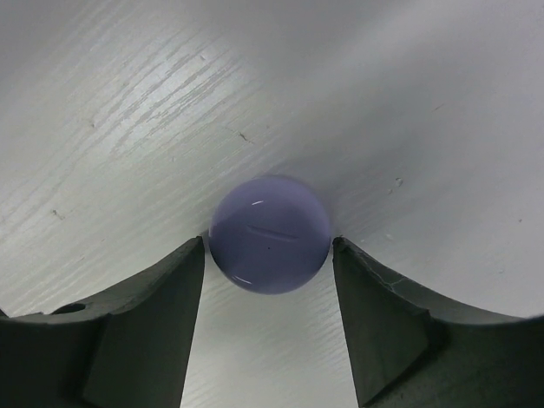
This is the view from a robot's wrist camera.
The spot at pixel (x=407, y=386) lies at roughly 7 cm from the camera.
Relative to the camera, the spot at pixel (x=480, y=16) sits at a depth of 12 cm.
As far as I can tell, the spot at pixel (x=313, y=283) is 16 cm from the camera.
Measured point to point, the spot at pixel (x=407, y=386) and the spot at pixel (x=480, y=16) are 13 cm apart.
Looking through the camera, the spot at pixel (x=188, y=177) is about 14 cm away.
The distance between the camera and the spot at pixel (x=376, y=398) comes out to 9 cm.
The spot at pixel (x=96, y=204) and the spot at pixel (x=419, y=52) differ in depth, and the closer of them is the spot at pixel (x=419, y=52).
